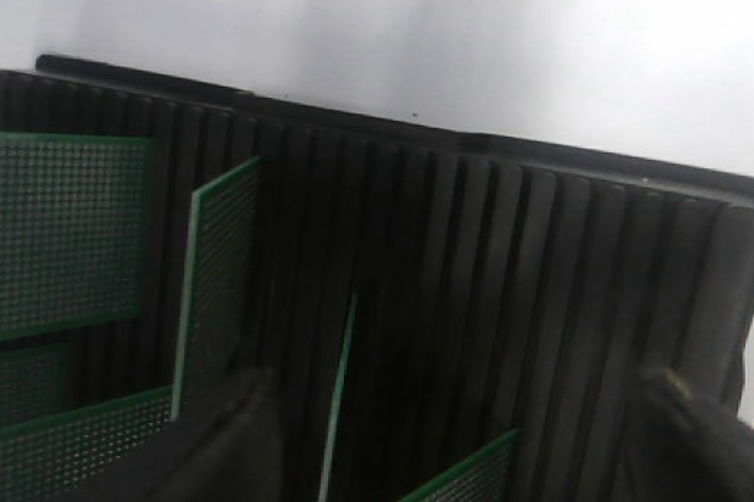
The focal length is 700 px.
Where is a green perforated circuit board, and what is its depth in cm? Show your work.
Pixel: (62, 196)
Endpoints: (66, 135), (66, 327)
Size in pixels = 327 - 135 = 192 px
True size ≈ 5.8 cm
Distance = focal length * true size / size in pixels = 700 * 5.8 / 192 = 21.1 cm
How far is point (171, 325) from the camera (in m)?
0.236
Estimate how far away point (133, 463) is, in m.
0.083
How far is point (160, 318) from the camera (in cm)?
23.6
